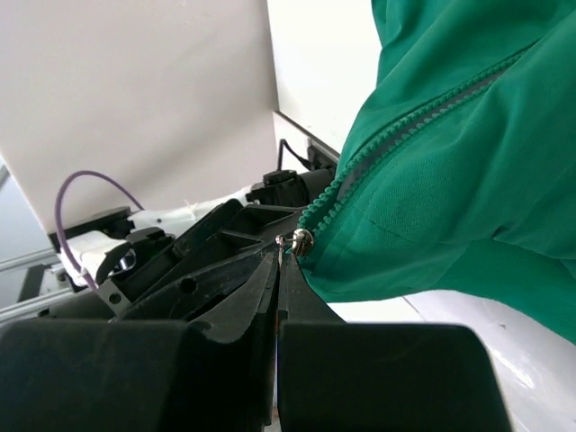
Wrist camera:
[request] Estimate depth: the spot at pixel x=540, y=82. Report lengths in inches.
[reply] 4.8in.
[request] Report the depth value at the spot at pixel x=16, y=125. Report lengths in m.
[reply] That's 0.628m.
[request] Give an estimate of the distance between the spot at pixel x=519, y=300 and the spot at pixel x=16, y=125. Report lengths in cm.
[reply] Somewhere around 79.0cm.
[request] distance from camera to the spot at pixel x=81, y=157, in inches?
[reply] Roughly 27.5in from the viewpoint.
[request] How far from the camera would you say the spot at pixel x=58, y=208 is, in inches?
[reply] I'd say 27.0in.
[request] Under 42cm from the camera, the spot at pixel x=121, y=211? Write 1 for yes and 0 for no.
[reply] 0
